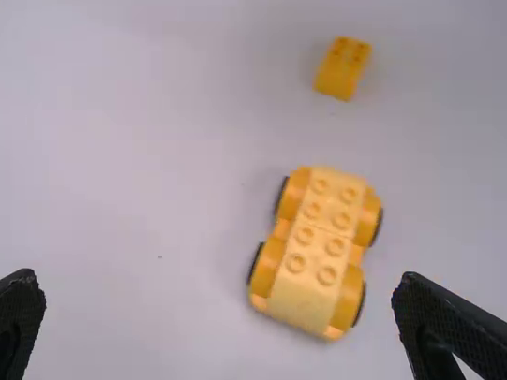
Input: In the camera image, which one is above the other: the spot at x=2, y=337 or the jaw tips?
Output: the jaw tips
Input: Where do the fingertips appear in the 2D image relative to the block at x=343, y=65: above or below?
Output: below
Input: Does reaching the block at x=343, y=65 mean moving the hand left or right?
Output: right
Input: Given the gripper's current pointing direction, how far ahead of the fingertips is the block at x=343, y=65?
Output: approximately 218 mm
